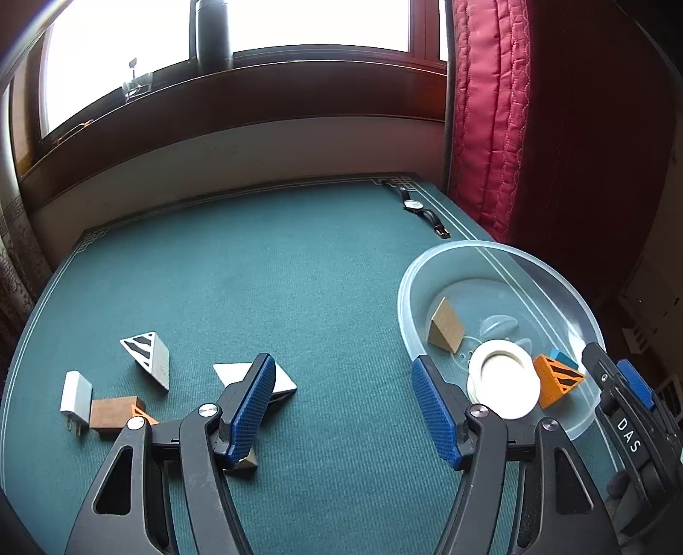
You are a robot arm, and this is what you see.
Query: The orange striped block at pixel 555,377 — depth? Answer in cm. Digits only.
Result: 14.8
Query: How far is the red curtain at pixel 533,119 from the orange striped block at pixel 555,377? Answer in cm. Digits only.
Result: 31.1
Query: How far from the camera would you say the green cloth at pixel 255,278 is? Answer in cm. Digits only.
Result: 27.4
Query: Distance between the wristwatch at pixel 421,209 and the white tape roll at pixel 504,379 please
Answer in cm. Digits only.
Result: 27.1
